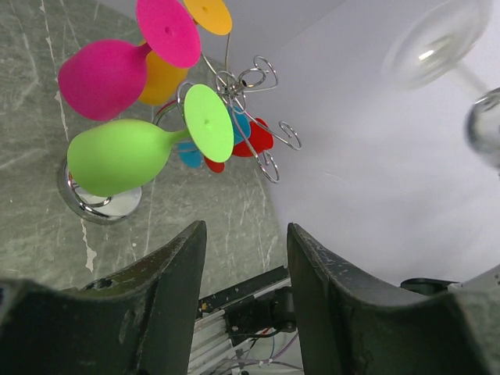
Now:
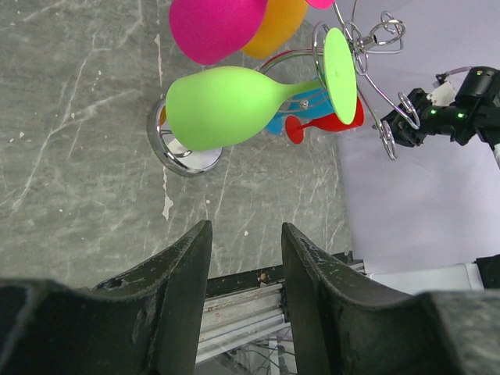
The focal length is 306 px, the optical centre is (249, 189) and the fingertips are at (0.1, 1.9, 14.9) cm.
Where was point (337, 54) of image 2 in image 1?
[204, 104]
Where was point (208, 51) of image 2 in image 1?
[101, 109]
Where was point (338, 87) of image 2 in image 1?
[207, 133]
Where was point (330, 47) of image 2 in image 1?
[193, 101]
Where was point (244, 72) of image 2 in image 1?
[133, 124]
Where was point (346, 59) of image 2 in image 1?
[217, 106]
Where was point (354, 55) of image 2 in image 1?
[230, 99]
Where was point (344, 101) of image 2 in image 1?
[218, 143]
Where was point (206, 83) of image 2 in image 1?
[100, 138]
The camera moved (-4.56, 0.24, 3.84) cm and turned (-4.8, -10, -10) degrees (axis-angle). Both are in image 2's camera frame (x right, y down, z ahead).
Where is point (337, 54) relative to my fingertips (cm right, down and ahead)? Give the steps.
Same point in image 1: (204, 104)
Lens distortion: small
Corrected for the turn = (204, 104) rotated by (4.8, 10, 10) degrees = (275, 74)
Disparity in x = 275 - 337 = -62 px
Pixels from centre = 275 - 249 = 26 px
Depth = (focal length × move right - pixels from centre × move ahead) / disparity = (306 × (-4.56) - 26 × 3.84) / (-62) = (-1395.36 - 99.84) / (-62) = -1495.2 / (-62) = 24.1 cm
Right of the camera = (x - centre x) × depth / focal length = (337 - 249) × 24.1 / 306 = 6.9 cm
Down from the camera = (y - centre y) × depth / focal length = (54 - 189) × 24.1 / 306 = -10.6 cm
Offset = (right, down, depth) - fingertips = (6.9, -10.6, 24.1) - (0.1, 1.9, 14.9) = (6.8, -12.5, 9.2) cm
Between the fingers? no
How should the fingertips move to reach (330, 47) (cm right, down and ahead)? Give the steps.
Same point in image 1: (193, 101)
Lens distortion: small
Corrected for the turn = (193, 101) rotated by (4.8, 10, 10) degrees = (265, 70)
Disparity in x = 265 - 330 = -65 px
Pixels from centre = 265 - 249 = 16 px
Depth = (focal length × move right - pixels from centre × move ahead) / disparity = (306 × (-4.56) - 16 × 3.84) / (-65) = (-1395.36 - 61.44) / (-65) = -1456.8 / (-65) = 22.4 cm
Right of the camera ≈ 6.0 cm
Down from the camera ≈ -10.6 cm
Offset = (right, down, depth) - fingertips = (6.0, -10.6, 22.4) - (0.1, 1.9, 14.9) = (5.9, -12.5, 7.5) cm
Between the fingers? no
